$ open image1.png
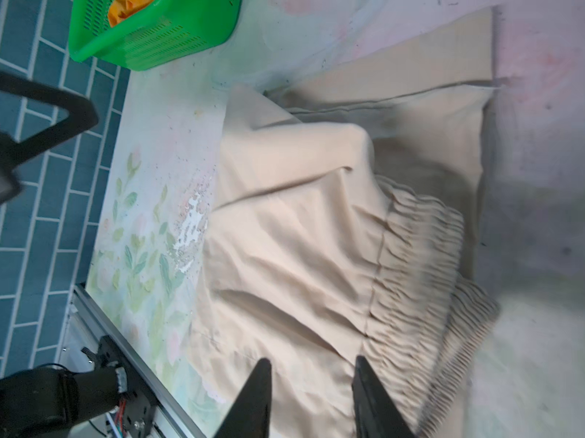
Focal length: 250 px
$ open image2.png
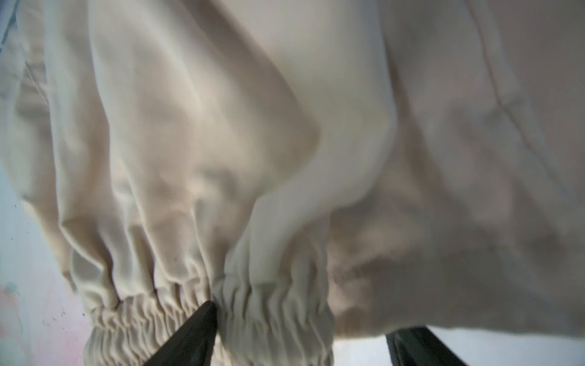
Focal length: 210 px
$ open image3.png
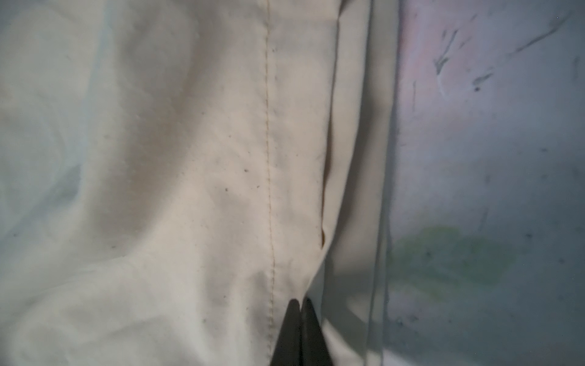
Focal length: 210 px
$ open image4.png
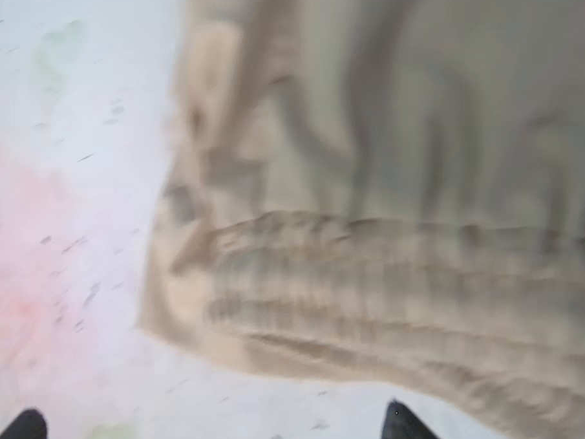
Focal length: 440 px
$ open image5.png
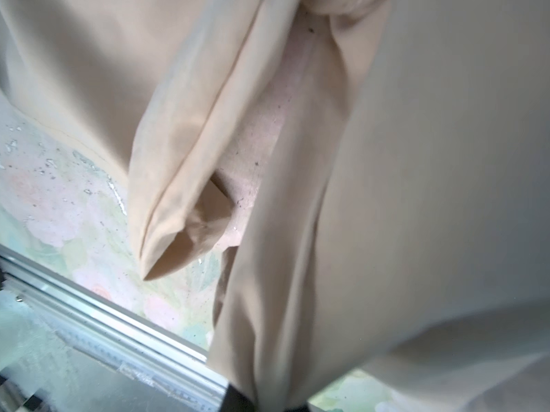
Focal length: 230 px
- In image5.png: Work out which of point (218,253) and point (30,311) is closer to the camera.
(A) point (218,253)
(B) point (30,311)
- A
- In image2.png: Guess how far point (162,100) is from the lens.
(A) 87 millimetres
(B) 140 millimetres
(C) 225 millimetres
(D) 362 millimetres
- A
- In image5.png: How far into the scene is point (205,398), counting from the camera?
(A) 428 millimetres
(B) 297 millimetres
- B
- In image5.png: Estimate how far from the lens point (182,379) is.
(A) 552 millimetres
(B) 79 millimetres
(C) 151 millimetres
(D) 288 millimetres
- D
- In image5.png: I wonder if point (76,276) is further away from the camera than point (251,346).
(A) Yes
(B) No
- A
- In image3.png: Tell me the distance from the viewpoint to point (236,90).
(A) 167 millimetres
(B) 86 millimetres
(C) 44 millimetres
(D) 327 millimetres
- B
